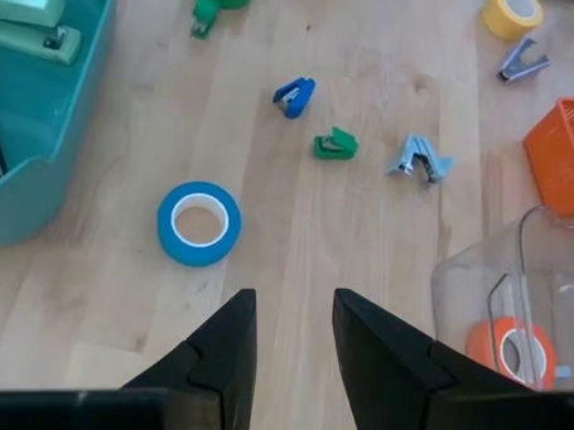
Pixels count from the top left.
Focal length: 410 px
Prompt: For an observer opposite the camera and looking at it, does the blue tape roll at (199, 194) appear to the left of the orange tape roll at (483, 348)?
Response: no

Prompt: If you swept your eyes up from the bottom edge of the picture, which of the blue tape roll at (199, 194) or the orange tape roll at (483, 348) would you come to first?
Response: the orange tape roll

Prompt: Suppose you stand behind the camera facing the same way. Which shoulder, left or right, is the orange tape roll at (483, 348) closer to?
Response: right

